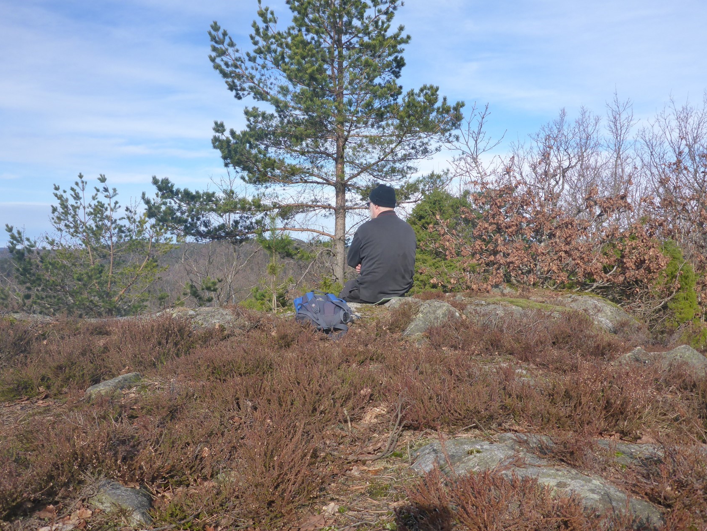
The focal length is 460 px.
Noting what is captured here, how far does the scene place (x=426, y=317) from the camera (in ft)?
19.3

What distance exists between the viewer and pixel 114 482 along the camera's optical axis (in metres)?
2.48

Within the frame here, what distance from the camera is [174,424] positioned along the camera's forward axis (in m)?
3.10

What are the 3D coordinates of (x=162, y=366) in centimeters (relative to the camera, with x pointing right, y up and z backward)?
(-190, -100, -458)

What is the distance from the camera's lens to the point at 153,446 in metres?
2.75

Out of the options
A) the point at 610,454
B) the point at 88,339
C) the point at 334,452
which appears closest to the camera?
the point at 610,454

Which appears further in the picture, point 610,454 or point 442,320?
point 442,320

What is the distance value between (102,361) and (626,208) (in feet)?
37.3

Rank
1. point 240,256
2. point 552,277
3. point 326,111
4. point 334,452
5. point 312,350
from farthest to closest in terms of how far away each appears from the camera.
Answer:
point 240,256 → point 326,111 → point 552,277 → point 312,350 → point 334,452

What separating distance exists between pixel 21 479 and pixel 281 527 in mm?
1299

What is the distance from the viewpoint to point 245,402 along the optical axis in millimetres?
3430

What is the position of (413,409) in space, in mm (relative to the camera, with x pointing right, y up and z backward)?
(427, -1017, -3265)

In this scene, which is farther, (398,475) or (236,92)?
(236,92)

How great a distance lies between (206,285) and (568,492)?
14.1 metres

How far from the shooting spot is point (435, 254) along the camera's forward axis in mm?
12433

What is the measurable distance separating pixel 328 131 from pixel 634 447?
1294 centimetres

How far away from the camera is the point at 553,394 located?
126 inches

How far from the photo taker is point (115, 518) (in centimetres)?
226

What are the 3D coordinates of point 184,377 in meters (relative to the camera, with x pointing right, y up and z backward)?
(-1.52, -1.00, -4.11)

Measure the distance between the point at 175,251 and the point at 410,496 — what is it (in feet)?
75.1

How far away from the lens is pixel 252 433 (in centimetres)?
271

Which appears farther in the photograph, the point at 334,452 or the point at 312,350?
the point at 312,350

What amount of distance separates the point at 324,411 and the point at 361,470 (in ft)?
2.14
